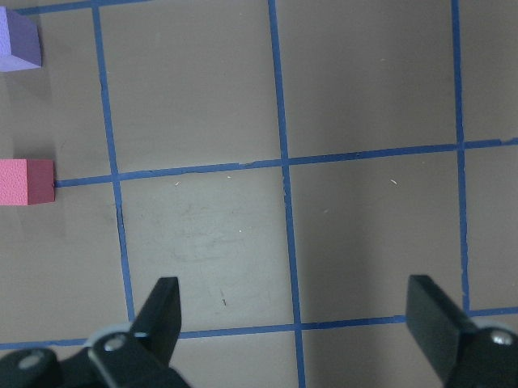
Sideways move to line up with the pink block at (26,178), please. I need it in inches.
Estimate: 12.6 in to the left.
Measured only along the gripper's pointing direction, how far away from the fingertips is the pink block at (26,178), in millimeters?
It's 314 mm.
